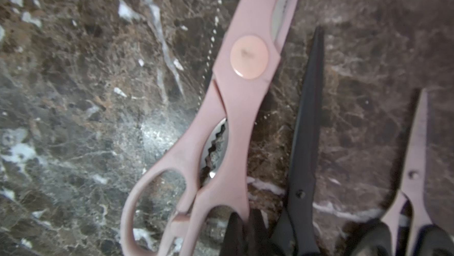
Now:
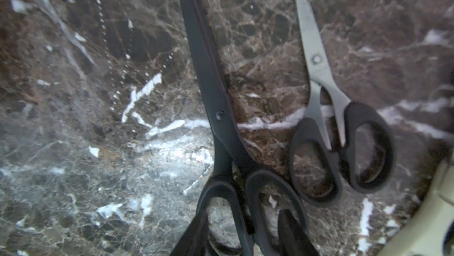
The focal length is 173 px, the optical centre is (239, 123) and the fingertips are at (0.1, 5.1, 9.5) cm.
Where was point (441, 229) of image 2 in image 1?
out of view
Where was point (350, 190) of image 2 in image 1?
out of view
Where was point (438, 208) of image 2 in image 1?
out of view
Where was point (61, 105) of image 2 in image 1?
[129, 120]
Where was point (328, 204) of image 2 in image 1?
out of view
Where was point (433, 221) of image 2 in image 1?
out of view
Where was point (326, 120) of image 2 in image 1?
[399, 229]
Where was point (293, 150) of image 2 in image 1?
[359, 248]
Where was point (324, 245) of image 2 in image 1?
out of view
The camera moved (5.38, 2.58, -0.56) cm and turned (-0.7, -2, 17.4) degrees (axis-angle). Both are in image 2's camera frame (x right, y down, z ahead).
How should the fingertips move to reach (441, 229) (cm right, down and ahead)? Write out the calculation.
In image 1: out of view, so can't triangulate
Estimated depth ≈ 9.9 cm
Right of the camera ≈ 11.6 cm
Down from the camera ≈ 5.7 cm
From the fingertips = (right, down, depth) − fingertips = (11.6, 5.7, 9.9) − (0.1, 5.1, 9.5) = (11.5, 0.6, 0.4) cm
Between the fingers? no
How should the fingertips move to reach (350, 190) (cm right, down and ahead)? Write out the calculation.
In image 1: out of view, so can't triangulate
Estimated depth ≈ 10.9 cm
Right of the camera ≈ 7.0 cm
Down from the camera ≈ 4.0 cm
From the fingertips = (right, down, depth) − fingertips = (7.0, 4.0, 10.9) − (0.1, 5.1, 9.5) = (6.9, -1.1, 1.4) cm
Between the fingers? no
